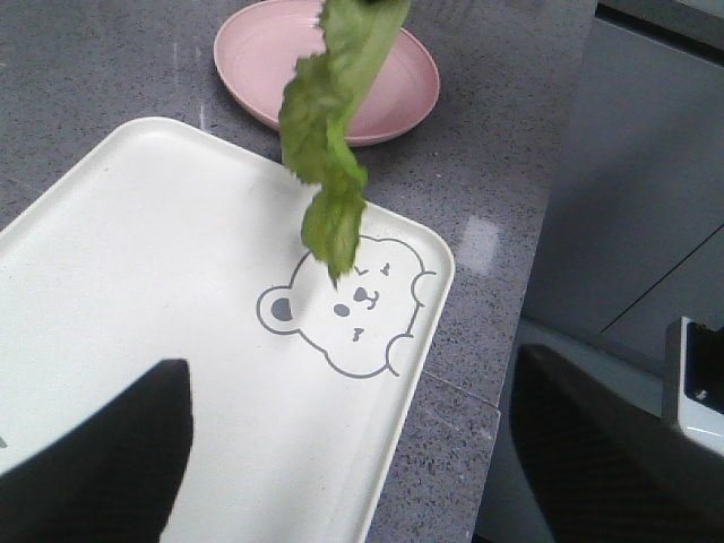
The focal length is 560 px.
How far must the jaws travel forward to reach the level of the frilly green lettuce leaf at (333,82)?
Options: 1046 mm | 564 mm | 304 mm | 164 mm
164 mm
